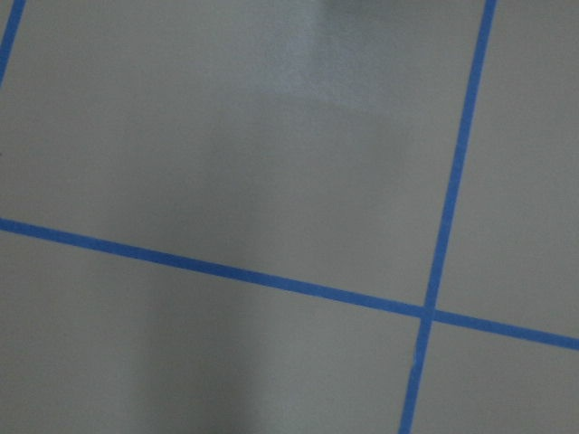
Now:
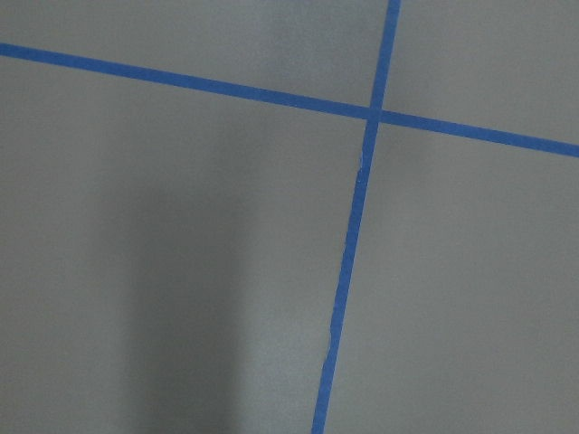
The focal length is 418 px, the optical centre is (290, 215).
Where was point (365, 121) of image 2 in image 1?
[419, 319]
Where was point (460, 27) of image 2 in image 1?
[509, 233]
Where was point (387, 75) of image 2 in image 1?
[441, 276]
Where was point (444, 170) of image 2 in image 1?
[494, 369]
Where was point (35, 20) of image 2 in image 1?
[107, 212]
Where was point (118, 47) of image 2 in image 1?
[186, 241]
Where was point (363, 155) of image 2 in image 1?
[416, 352]
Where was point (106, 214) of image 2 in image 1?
[164, 405]
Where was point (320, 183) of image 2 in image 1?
[375, 378]
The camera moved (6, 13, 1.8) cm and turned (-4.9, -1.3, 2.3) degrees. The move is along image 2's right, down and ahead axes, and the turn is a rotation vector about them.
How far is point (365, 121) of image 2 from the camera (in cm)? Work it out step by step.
Same point in image 1: (419, 319)
Lens distortion: small
Corrected for the turn = (419, 319) rotated by (4.9, 1.3, -2.3) degrees = (431, 277)
Disparity in y = 277 - 121 = 156 px
Pixels from centre = 277 - 215 = 62 px
Depth = (focal length · move down - pixels from centre · move ahead) / disparity = (418 · 13 - 62 · 1.8) / 156 = (5434 - 111.6) / 156 = 5322.4 / 156 = 34.1 cm
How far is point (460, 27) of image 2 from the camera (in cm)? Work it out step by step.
Same point in image 1: (509, 233)
Lens distortion: small
Corrected for the turn = (509, 233) rotated by (4.9, 1.3, -2.3) degrees = (521, 188)
Disparity in y = 188 - 27 = 161 px
Pixels from centre = 188 - 215 = -27 px
Depth = (focal length · move down - pixels from centre · move ahead) / disparity = (418 · 13 - (-27) · 1.8) / 161 = (5434 - (-48.6)) / 161 = 5482.6 / 161 = 34.1 cm
